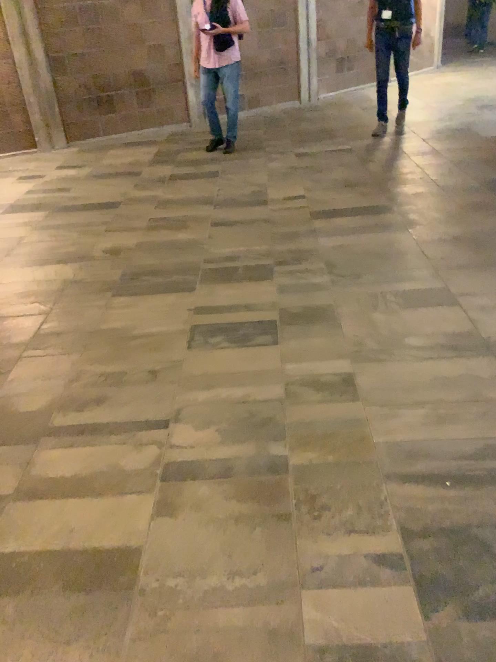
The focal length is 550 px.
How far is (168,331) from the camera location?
2.80 meters

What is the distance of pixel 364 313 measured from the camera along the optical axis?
2783 millimetres

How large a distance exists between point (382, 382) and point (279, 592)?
1.03 m

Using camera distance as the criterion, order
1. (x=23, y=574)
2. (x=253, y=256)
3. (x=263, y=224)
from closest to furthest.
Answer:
(x=23, y=574)
(x=253, y=256)
(x=263, y=224)

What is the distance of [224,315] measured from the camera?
2889 millimetres

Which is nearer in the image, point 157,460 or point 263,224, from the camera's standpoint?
point 157,460

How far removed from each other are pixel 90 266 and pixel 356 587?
2726 millimetres

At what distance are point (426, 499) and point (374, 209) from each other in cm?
280

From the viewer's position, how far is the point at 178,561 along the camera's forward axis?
5.28 ft

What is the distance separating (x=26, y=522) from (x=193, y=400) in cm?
77

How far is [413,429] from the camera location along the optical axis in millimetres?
2012

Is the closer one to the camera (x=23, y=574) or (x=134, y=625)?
(x=134, y=625)

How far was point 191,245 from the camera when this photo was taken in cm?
379

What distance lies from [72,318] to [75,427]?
963mm

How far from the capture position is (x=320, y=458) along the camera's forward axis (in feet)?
6.34

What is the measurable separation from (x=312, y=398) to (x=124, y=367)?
2.93 ft

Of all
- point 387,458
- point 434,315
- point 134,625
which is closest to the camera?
point 134,625

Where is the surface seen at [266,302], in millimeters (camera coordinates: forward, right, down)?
(2975, 104, -115)

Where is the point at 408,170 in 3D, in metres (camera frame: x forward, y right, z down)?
(4.91, 1.44, -1.36)

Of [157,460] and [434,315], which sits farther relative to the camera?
[434,315]

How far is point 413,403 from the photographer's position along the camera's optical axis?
2137 mm

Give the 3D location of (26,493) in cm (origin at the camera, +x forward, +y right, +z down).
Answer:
(190, -76, 59)

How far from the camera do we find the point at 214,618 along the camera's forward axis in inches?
57.0
